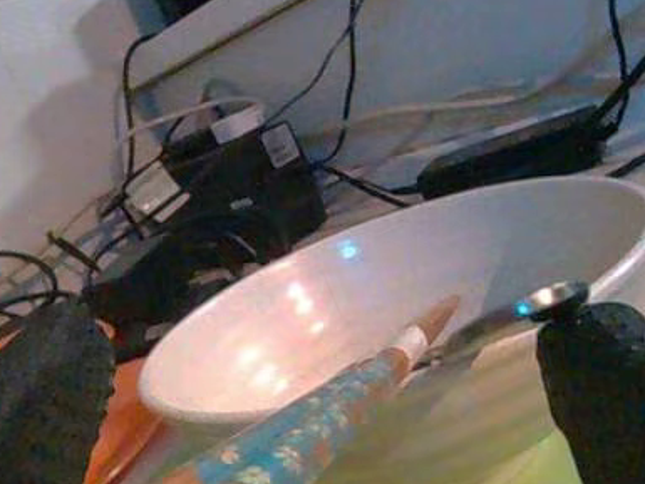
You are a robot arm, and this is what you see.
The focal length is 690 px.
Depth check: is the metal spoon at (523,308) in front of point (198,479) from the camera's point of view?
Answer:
No.
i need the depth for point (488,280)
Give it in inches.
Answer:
9.7
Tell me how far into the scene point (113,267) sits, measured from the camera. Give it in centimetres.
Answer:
45.1
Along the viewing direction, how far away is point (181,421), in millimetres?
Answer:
170
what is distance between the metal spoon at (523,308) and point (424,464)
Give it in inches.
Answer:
2.7
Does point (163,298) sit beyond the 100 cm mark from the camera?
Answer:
No.
